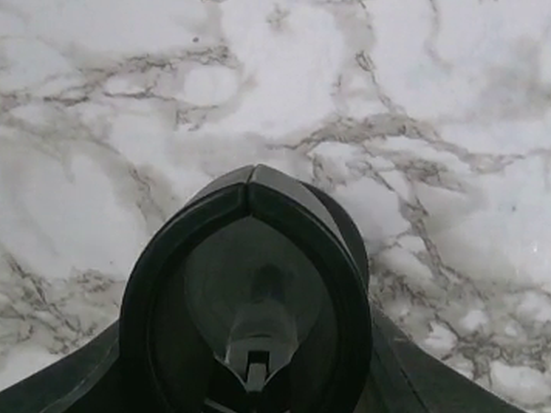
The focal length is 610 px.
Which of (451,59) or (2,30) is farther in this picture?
(2,30)

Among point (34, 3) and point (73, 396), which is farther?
point (34, 3)

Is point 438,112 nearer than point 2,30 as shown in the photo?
Yes

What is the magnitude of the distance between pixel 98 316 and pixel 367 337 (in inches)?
12.80

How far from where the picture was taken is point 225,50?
0.39 m

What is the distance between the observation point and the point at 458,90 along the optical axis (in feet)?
1.24

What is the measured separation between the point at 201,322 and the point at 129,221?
0.28 meters

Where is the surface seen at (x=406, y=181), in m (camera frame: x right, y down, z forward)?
(0.082, -0.015, 0.380)

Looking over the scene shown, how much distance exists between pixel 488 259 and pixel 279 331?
0.28 metres

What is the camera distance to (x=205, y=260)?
0.12m

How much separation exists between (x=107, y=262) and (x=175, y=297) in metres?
0.30

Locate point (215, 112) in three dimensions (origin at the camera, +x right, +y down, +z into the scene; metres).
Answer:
(-0.038, -0.060, 0.394)

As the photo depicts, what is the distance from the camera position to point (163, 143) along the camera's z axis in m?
0.40

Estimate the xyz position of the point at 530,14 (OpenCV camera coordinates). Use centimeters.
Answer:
(15.7, -11.8, 37.5)

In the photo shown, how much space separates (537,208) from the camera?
37.2 centimetres

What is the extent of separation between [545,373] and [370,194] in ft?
0.51

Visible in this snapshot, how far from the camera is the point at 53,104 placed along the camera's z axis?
0.41 metres

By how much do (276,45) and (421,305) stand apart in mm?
189

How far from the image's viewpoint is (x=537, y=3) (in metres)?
0.38

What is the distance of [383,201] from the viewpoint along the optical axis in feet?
1.25

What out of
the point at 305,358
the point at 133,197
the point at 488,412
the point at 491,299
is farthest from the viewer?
the point at 133,197

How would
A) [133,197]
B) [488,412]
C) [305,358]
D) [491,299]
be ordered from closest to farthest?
[488,412] → [305,358] → [491,299] → [133,197]

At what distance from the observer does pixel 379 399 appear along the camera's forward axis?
0.09 meters
